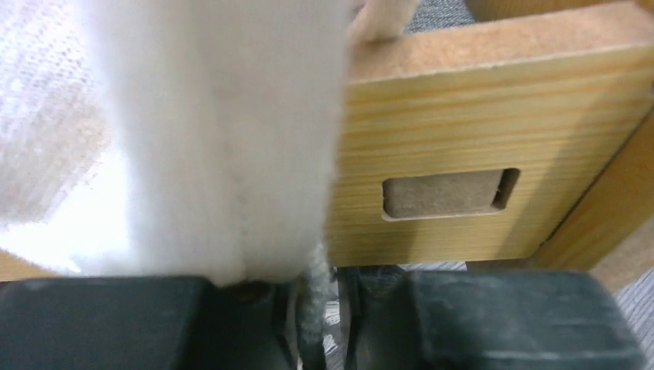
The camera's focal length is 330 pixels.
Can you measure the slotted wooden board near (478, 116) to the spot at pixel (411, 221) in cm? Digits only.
3.4
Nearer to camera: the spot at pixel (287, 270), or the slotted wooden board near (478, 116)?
slotted wooden board near (478, 116)
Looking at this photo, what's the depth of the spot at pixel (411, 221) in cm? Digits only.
8.0
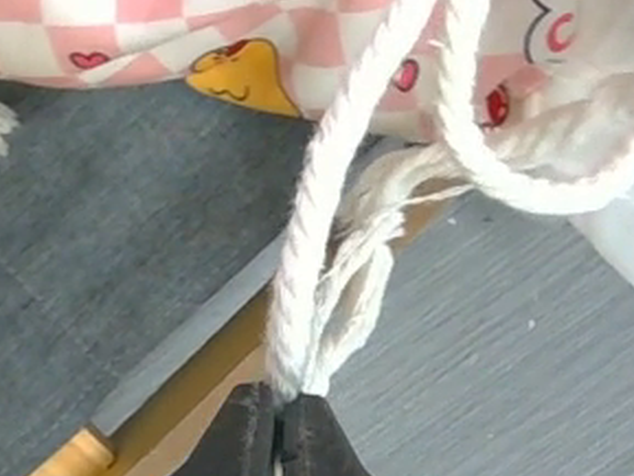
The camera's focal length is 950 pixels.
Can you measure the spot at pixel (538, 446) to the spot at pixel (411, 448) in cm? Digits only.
5.7
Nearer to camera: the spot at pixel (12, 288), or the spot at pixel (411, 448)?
spot at pixel (12, 288)
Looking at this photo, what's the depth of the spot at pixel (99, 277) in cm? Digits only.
28.9
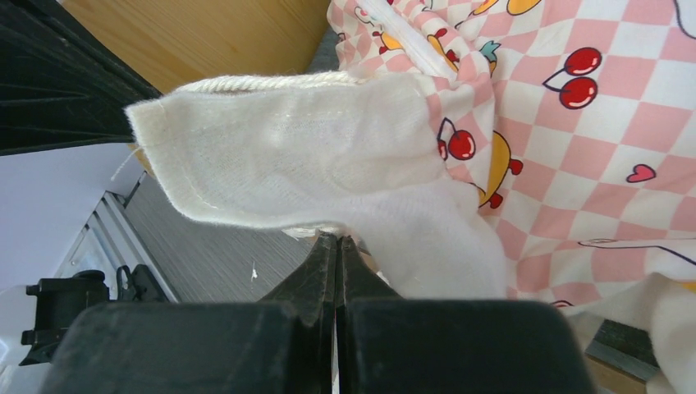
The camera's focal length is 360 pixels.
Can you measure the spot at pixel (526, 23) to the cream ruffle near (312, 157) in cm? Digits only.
12.4
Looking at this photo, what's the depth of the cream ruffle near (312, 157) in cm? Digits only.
13.3
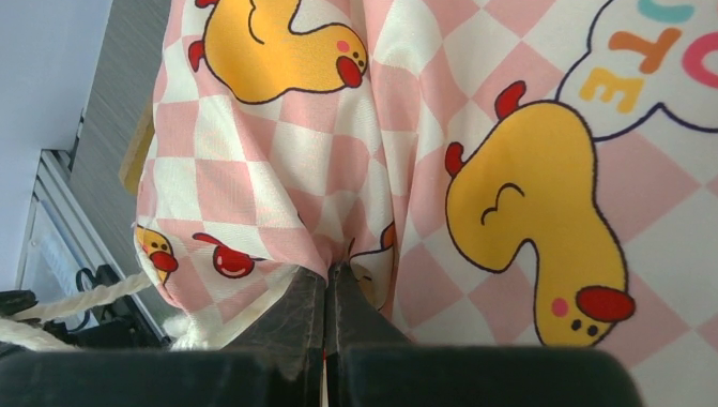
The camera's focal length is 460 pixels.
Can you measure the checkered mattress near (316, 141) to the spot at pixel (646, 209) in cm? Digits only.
7.6
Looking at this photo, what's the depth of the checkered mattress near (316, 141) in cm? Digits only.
11.9
